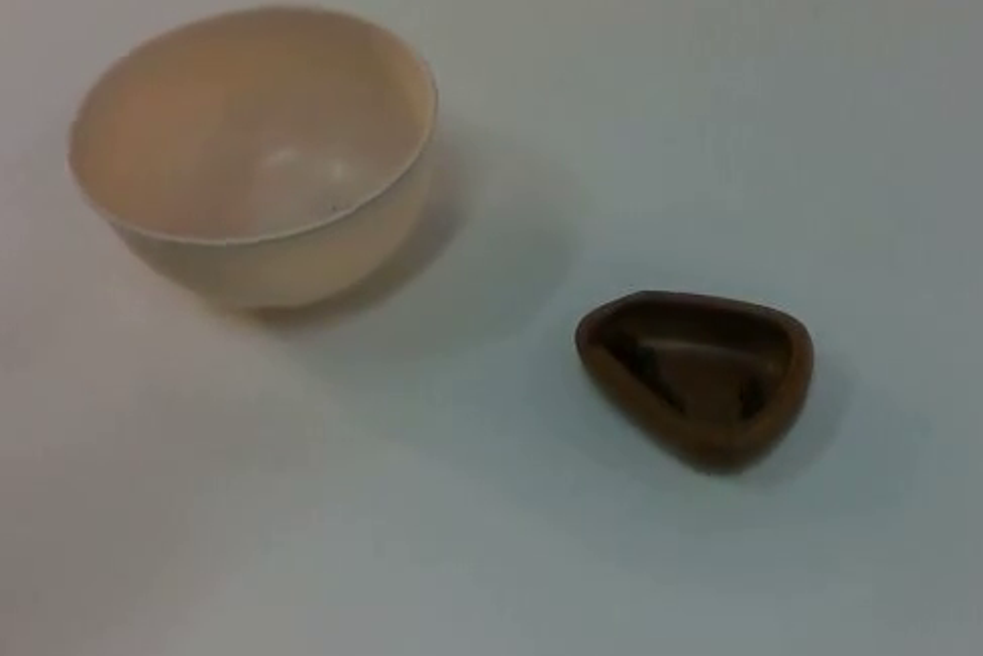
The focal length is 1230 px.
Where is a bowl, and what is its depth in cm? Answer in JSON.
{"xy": [249, 146], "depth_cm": 55.4}
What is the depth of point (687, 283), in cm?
52.6
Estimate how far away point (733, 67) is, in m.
0.615
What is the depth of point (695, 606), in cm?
43.3
